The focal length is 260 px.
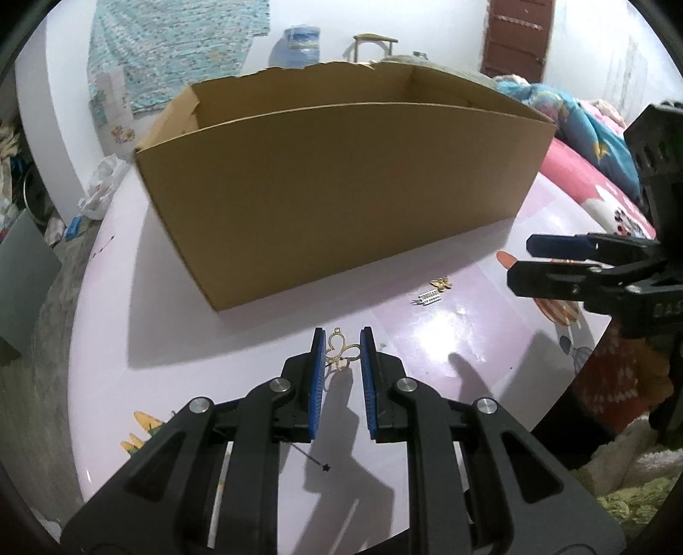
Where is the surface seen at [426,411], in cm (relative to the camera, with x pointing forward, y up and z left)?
(6.5, -4.0, -2.4)

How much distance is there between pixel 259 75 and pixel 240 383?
11.39 inches

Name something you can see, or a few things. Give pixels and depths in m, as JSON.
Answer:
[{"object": "gold butterfly pendant", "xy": [340, 352], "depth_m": 0.142}, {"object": "darker butterfly charm", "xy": [442, 283], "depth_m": 0.174}, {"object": "open cardboard box", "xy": [333, 201], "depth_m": 0.125}]

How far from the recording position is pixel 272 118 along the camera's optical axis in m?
0.081

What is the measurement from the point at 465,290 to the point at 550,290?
7.8cm

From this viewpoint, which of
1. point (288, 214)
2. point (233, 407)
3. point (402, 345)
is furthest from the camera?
point (402, 345)

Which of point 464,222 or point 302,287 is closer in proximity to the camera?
point 302,287

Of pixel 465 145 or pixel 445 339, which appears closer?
pixel 465 145

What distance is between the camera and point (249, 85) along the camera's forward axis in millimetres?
218

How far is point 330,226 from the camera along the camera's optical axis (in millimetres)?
139

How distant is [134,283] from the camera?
16.2 cm

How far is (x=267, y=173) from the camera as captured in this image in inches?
3.89

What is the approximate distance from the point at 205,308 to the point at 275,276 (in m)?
0.055

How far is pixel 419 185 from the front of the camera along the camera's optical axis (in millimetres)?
140

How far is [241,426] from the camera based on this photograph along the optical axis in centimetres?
5.8

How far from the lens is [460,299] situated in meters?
0.166

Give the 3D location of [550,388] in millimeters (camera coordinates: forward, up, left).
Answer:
(122, -78, -138)

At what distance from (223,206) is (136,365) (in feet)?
0.402
